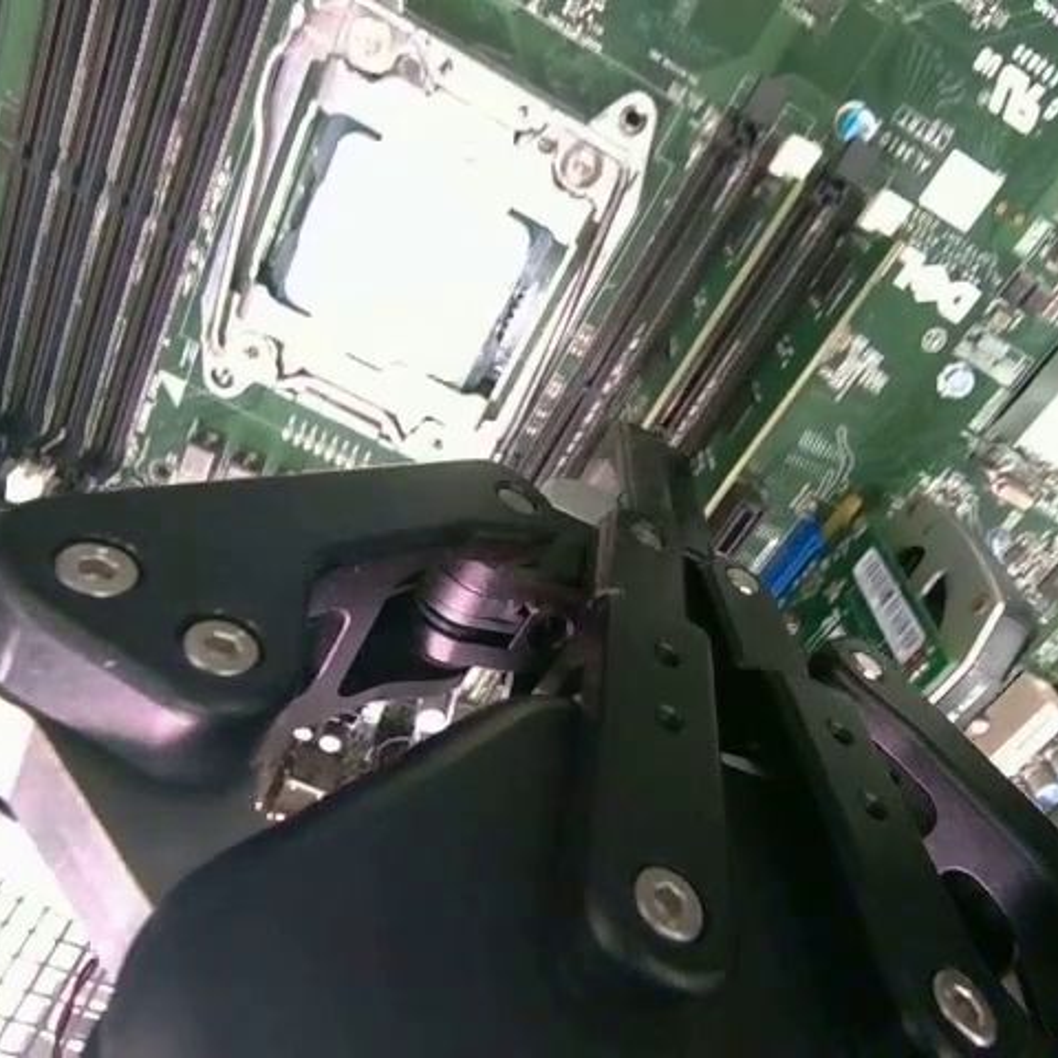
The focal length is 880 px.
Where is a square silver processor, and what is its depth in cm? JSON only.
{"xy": [411, 258], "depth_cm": 18.3}
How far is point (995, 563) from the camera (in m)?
0.17
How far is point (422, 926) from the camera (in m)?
0.06
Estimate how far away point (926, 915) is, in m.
0.07
